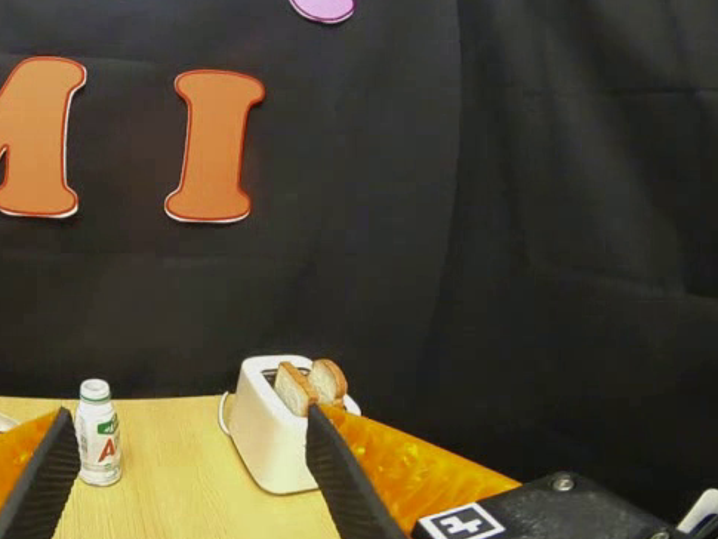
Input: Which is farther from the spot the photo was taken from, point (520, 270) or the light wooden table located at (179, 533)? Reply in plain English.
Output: The more distant is point (520, 270).
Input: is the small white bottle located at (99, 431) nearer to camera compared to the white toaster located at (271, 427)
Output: yes
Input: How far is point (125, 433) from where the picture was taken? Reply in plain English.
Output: Point (125, 433) sits about 0.626 metres away.
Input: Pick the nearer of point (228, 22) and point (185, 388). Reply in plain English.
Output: Should be point (228, 22).
